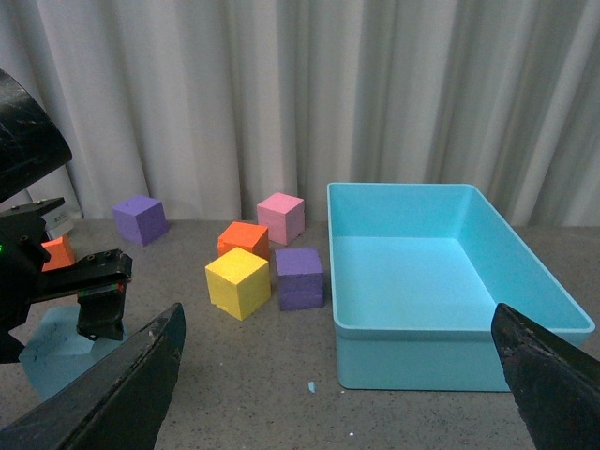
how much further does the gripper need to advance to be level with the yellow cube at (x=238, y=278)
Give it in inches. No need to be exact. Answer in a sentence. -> The approach-axis offset between the TCP and the yellow cube at (x=238, y=278) is 12 in.
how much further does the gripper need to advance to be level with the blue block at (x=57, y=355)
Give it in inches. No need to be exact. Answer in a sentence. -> The approach-axis offset between the TCP and the blue block at (x=57, y=355) is 5 in.
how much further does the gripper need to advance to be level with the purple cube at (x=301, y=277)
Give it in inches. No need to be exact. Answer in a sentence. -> The approach-axis offset between the TCP and the purple cube at (x=301, y=277) is 12 in.
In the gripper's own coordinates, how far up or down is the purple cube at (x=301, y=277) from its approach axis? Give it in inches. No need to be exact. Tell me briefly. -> It's 9 in down.
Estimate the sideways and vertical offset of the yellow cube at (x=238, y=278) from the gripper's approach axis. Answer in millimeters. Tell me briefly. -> Move 86 mm left and 215 mm down.
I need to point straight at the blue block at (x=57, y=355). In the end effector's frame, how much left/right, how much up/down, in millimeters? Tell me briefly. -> Go 198 mm left and 160 mm down.
